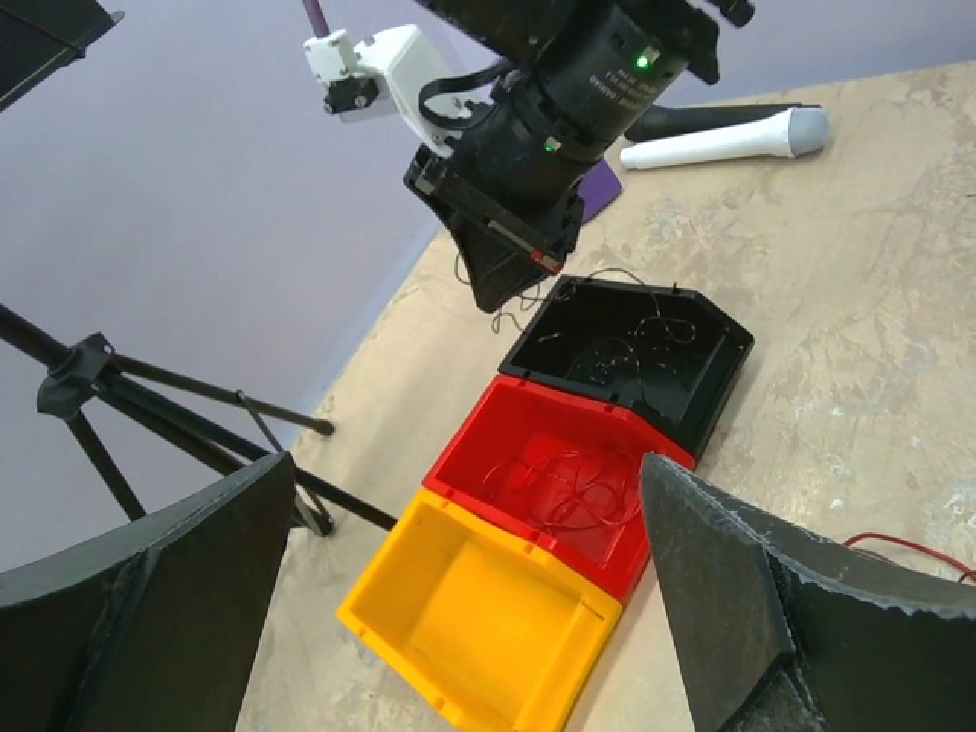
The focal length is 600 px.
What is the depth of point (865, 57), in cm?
66.4
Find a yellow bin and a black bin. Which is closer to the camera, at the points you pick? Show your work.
Yellow bin: at (490, 626), depth ≈ 47.5 cm
Black bin: at (659, 351), depth ≈ 55.5 cm
Depths: 47.5 < 55.5
Closer to the camera: yellow bin
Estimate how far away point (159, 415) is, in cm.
43.9
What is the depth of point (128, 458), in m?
0.644
